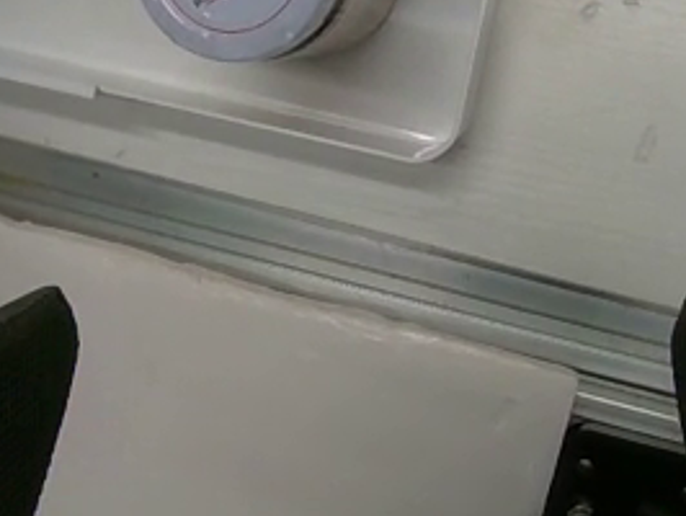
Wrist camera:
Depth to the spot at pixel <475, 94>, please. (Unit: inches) about 14.3 in
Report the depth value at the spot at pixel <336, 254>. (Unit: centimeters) about 40.4 cm
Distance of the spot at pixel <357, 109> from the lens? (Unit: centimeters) about 38.3 cm
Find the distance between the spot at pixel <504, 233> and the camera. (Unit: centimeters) about 38.3 cm
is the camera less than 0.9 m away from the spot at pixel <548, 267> yes
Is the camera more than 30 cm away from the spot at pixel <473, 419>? yes
